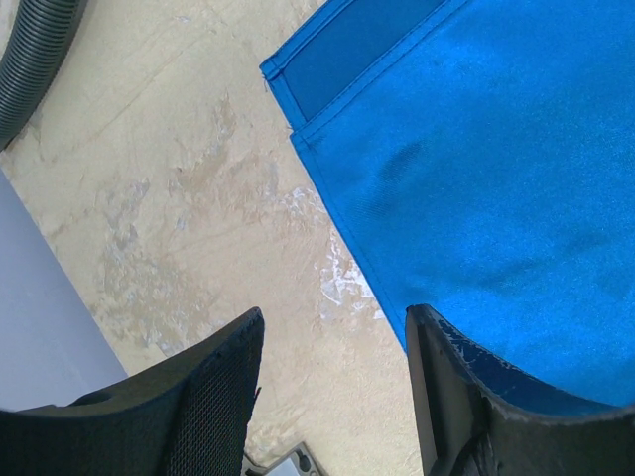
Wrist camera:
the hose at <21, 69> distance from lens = 27.6 centimeters.
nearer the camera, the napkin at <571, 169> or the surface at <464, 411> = The surface at <464, 411>.
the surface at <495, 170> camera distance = 17.7 centimeters.
